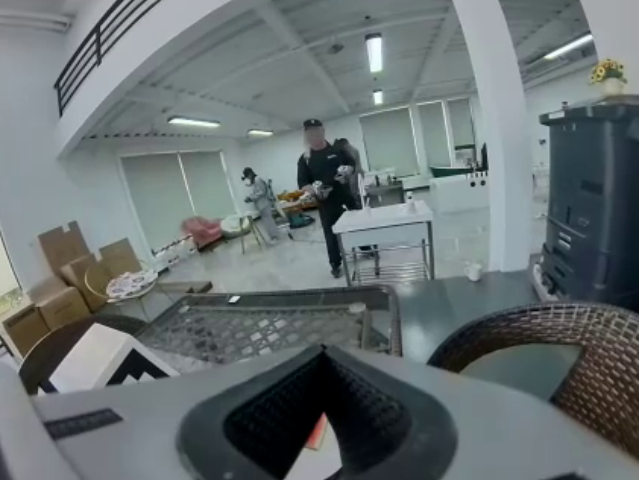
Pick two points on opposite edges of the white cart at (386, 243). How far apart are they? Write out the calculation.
Physical size ≈ 63.2 cm
Opposite edges: (340, 249), (432, 239)
Size in the image = sqrt((432 - 340)^2 + (249 - 239)^2) = 93 px
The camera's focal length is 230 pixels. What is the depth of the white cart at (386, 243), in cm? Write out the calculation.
Distance = focal length * physical size / size in the image = 230 * 63.2 / 93 = 156.3 cm
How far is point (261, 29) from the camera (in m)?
1.833
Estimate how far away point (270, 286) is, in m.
2.648
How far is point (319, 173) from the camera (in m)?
1.989
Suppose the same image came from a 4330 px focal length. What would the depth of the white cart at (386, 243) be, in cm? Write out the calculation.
Distance = focal length * physical size / size in the image = 4330 * 63.2 / 93 = 2942.5 cm
